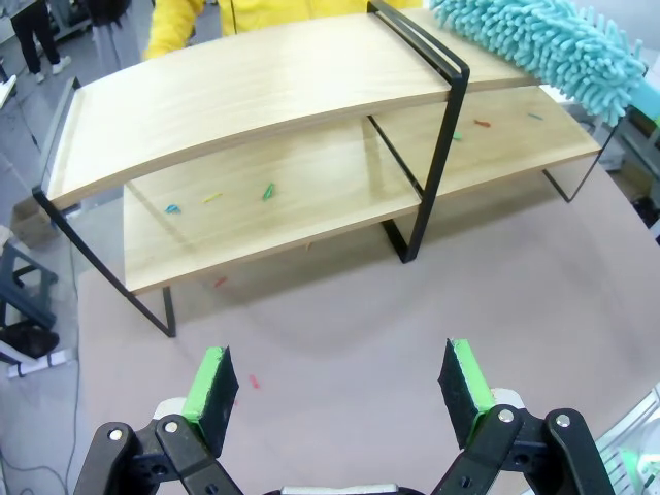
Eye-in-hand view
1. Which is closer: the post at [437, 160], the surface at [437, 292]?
the post at [437, 160]
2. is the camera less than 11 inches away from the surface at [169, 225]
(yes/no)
no
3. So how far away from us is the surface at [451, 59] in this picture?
12.7 inches
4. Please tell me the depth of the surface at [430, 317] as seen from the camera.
22.5 inches
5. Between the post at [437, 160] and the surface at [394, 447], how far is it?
15.1 inches
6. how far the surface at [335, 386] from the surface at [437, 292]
8.8 inches
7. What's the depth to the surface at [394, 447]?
18.5 inches
